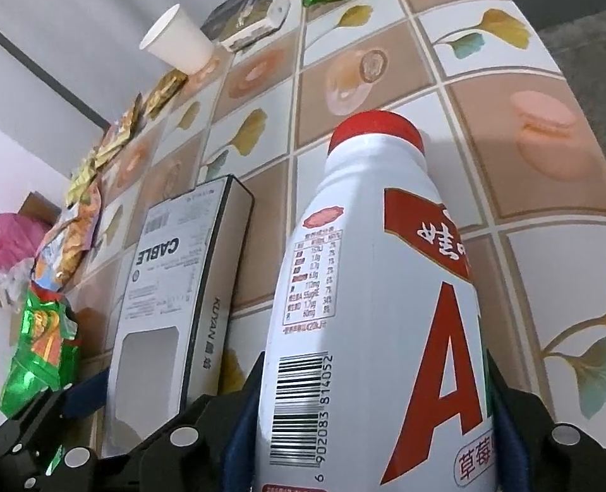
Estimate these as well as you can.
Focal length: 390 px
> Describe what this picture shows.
A white bottle with a red cap sits between the dark jaws of a gripper, with a box labelled CABLE, colourful snack packets and a white cup nearby on a table with a tile-patterned cover.
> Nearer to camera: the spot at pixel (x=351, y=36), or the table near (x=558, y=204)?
table near (x=558, y=204)
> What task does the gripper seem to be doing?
The gripper seems to be grasping a white bottle with a red cap on a table.
